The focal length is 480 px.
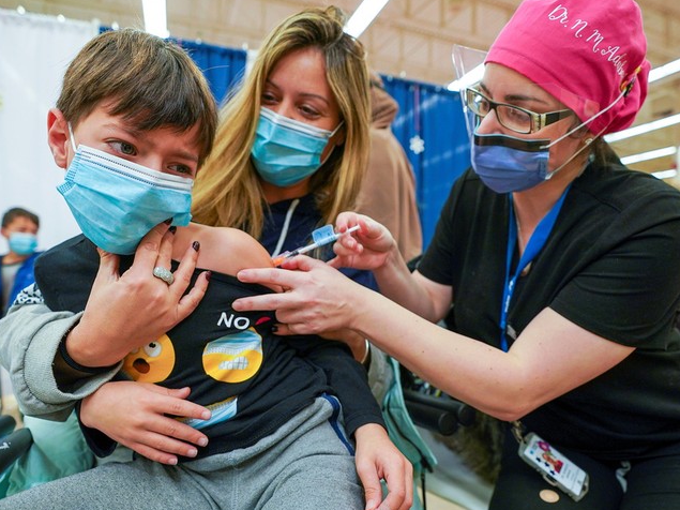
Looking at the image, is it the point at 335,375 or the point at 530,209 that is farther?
the point at 530,209

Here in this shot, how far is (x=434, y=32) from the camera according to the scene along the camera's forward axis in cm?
872

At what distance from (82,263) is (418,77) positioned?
10.5 meters

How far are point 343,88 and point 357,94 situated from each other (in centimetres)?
6

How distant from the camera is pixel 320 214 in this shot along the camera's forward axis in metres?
1.46

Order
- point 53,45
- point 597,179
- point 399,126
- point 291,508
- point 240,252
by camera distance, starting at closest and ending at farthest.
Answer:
point 291,508, point 240,252, point 597,179, point 53,45, point 399,126

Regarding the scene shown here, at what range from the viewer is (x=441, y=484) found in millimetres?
1559

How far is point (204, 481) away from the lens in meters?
0.93

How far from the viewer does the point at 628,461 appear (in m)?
1.26

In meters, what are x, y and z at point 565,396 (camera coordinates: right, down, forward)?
(0.56, 0.35, 1.21)

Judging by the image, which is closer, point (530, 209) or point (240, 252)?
point (240, 252)

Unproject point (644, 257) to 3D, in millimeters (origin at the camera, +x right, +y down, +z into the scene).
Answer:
(659, 5, 1052)

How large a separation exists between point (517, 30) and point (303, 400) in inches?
38.8

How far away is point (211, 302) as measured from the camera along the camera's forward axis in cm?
98

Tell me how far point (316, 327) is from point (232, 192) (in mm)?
557

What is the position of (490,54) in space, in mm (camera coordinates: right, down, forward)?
(378, -503, 1199)

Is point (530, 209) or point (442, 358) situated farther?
point (530, 209)

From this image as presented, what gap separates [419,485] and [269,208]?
3.29 ft

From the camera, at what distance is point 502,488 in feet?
4.11

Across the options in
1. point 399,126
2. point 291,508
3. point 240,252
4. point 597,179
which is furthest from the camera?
point 399,126

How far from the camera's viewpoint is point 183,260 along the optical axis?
0.96 m

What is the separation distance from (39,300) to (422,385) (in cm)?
119

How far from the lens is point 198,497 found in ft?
2.97
